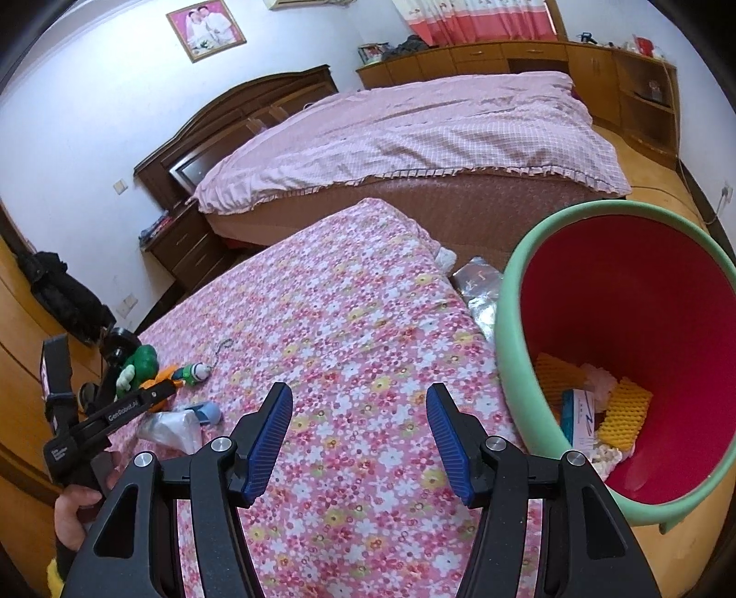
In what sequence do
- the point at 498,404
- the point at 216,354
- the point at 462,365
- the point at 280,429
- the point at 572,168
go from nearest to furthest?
the point at 280,429 → the point at 498,404 → the point at 462,365 → the point at 216,354 → the point at 572,168

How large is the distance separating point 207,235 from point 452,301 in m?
1.781

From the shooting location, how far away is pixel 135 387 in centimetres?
27.4

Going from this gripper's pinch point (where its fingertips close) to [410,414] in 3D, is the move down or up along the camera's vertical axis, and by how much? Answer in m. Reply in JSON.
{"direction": "down", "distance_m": 0.021}

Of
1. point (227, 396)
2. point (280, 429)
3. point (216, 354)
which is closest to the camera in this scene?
point (280, 429)

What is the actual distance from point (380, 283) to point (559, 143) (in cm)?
51.1

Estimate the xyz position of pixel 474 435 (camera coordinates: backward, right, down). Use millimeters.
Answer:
(-81, 36, 39)

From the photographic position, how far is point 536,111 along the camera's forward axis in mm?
468

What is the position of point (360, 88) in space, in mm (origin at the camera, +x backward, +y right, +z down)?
(-2518, -16, -2617)

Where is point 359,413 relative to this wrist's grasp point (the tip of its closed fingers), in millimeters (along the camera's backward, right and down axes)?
(-40, -3, 24)

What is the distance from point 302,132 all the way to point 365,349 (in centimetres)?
174.9

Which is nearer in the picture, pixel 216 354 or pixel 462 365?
pixel 462 365

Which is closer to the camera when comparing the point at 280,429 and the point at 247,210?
the point at 280,429

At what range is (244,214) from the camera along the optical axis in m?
1.194

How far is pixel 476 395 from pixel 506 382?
2.0 centimetres

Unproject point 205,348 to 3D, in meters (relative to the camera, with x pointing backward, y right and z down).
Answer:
(-0.283, -0.175, 0.038)

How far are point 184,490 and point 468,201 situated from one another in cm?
65.0

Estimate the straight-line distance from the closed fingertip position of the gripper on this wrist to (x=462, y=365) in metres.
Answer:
0.067

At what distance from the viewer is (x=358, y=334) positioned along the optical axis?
0.210 m

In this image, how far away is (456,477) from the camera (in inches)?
2.89

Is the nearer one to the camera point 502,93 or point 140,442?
point 140,442

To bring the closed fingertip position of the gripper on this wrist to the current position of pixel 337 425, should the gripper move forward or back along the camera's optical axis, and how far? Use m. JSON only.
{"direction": "forward", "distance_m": 0.041}

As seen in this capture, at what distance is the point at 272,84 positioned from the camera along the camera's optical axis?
1.768 m

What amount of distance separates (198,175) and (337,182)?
1454 millimetres

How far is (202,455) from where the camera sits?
6.7cm

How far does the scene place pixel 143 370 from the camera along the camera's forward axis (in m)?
0.286

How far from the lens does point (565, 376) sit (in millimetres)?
286
